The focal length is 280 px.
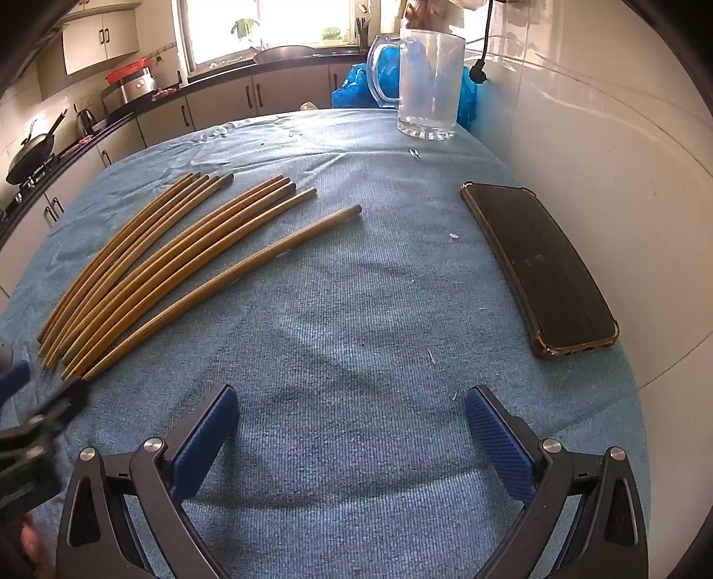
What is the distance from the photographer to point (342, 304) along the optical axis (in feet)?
0.465

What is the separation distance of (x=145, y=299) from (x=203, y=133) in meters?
0.369

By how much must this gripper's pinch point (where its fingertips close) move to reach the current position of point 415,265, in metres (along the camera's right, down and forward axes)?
(0.037, -0.062, 0.029)

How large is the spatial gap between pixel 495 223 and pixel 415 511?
0.608ft

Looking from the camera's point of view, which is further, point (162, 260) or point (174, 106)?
point (174, 106)

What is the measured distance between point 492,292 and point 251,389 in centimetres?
14.0

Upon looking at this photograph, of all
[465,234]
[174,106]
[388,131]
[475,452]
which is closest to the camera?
[475,452]

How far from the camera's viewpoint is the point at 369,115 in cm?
34.3

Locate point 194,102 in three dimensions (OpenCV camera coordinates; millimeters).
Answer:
(-787, -1033, 914)

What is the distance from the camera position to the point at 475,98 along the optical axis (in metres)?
0.430

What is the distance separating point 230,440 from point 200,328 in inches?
2.54

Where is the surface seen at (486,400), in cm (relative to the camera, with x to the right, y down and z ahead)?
(5.2, 3.6, 9.3)

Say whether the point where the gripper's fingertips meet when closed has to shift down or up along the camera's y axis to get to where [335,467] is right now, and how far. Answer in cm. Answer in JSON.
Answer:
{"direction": "down", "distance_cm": 2.7}

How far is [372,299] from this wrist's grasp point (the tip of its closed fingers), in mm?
45

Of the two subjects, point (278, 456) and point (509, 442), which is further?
point (278, 456)

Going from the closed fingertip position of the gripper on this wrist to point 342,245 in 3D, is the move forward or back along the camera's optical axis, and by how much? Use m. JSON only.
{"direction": "forward", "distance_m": 0.038}

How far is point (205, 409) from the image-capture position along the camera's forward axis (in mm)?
85

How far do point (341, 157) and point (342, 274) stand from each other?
15.6 centimetres

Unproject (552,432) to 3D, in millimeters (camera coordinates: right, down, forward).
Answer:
(98, 61, 96)

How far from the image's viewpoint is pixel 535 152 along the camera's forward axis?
0.305 meters

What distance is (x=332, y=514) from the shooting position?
8.4cm

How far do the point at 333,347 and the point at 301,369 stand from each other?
18mm

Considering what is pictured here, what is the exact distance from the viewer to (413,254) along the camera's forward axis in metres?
0.163

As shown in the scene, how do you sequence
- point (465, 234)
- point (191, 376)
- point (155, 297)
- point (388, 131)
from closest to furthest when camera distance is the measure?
point (191, 376) < point (155, 297) < point (465, 234) < point (388, 131)

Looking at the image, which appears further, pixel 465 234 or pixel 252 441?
pixel 465 234

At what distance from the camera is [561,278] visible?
5.57 inches

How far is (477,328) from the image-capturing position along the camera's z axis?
13.2 centimetres
